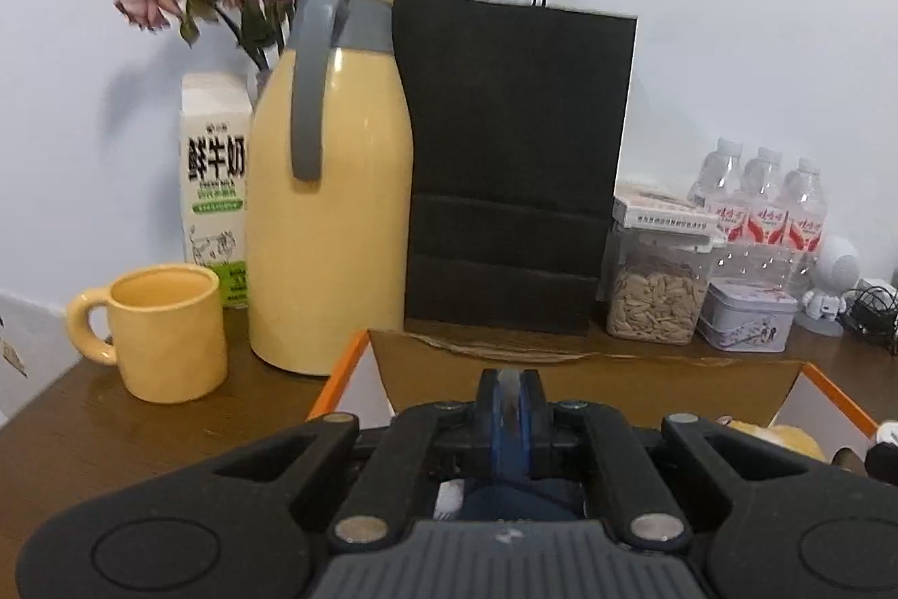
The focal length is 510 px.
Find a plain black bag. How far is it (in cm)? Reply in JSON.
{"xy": [515, 97], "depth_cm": 47.2}
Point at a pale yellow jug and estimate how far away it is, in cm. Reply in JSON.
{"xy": [331, 133], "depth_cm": 32.8}
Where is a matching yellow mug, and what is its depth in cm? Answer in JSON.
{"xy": [166, 323], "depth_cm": 28.4}
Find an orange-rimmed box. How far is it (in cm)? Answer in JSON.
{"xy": [387, 371], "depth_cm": 32.6}
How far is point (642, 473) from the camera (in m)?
0.073
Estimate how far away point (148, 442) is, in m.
0.256
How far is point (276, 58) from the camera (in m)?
0.459
